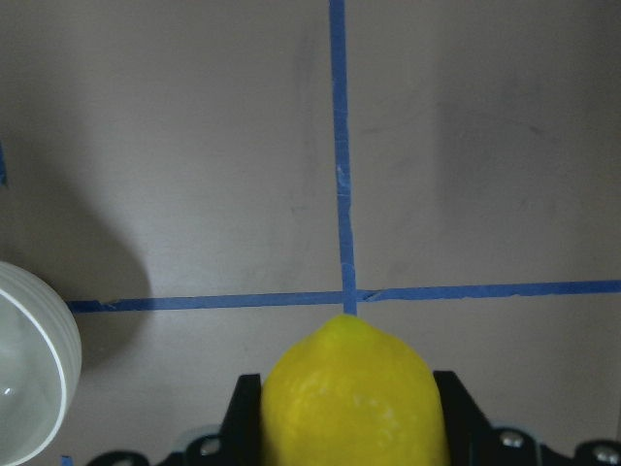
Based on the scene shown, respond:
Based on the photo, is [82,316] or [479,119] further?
[82,316]

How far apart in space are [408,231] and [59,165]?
0.249m

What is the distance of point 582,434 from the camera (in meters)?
0.360

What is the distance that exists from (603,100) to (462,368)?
0.693 ft

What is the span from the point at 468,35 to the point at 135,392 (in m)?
0.358

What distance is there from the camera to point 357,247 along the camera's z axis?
1.062 ft

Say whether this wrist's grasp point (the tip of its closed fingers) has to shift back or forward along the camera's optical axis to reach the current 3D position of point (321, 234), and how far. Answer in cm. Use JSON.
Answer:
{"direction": "forward", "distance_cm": 16.2}

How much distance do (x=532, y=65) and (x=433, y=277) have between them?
15.4 cm

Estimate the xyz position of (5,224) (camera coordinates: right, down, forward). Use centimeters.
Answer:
(-22.4, -0.6, 32.8)

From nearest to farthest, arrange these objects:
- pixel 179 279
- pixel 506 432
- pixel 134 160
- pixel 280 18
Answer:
pixel 506 432 < pixel 280 18 < pixel 134 160 < pixel 179 279

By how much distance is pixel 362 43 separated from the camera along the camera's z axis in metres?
0.287

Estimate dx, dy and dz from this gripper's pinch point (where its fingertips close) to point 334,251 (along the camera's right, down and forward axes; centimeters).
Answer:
(0.4, -4.4, 16.5)

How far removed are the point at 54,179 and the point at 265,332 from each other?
7.35 inches

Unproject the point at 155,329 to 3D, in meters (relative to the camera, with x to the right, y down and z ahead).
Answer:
(-0.120, 0.074, 0.347)

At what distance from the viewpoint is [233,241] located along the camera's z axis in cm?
32.5

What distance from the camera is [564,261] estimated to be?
1.055 feet

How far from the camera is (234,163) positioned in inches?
12.21

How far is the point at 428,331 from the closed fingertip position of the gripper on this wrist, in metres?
0.195

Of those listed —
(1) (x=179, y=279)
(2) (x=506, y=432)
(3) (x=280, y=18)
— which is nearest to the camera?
(2) (x=506, y=432)

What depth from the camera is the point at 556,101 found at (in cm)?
29.3

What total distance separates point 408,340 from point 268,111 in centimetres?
19.6

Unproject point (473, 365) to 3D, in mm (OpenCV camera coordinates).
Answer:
(123, 102, 346)

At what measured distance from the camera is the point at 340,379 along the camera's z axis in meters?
0.121

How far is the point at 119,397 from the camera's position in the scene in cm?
36.5

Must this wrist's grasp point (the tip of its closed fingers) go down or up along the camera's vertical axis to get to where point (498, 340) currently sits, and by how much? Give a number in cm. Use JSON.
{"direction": "down", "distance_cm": 2.3}

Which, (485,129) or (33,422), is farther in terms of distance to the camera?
(33,422)

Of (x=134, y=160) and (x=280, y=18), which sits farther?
(x=134, y=160)
